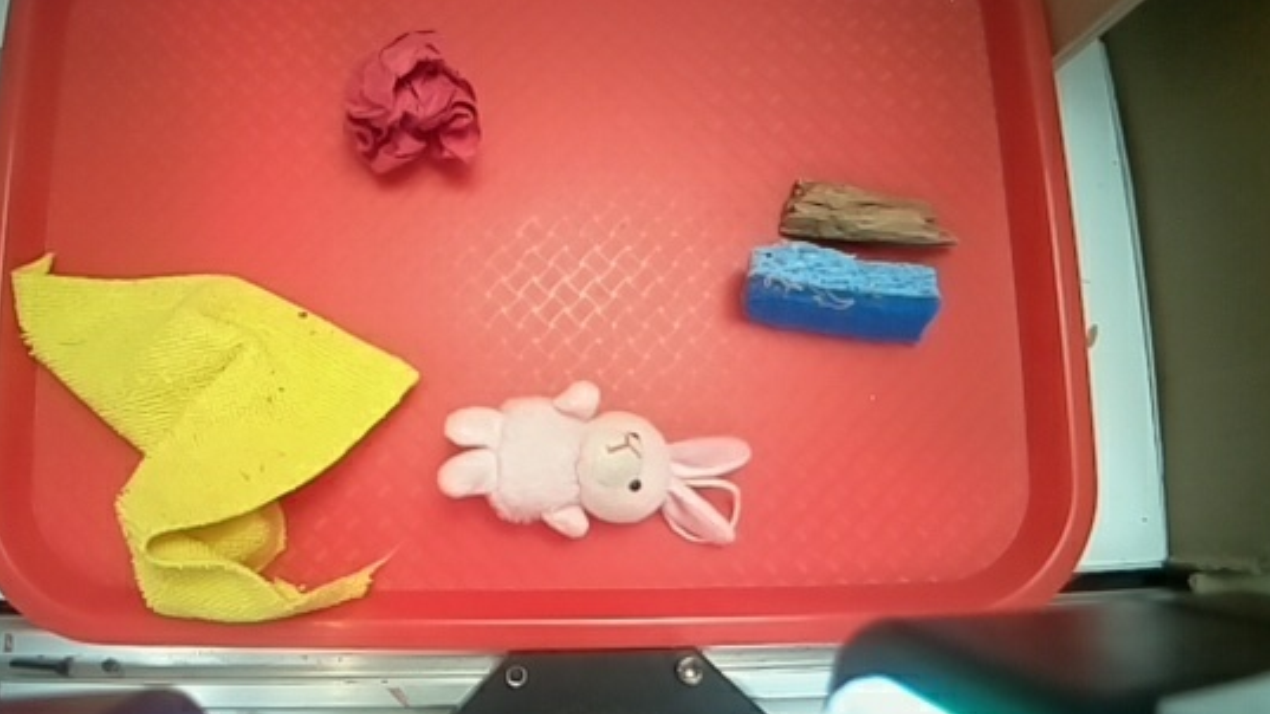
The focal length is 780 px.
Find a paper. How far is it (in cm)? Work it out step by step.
Location: (410, 105)
Opposite edges: (343, 112), (474, 92)
Span in pixels = √((474 - 343)² + (112 - 92)²) = 133 px
Physical span ≈ 5.0 cm
Depth = focal length · physical span / span in pixels = 780 · 5.0 / 133 = 29.3 cm
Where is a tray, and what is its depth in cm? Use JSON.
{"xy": [533, 608], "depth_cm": 27.3}
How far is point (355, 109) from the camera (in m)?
0.29
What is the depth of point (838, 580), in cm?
28.9
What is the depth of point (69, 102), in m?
0.30
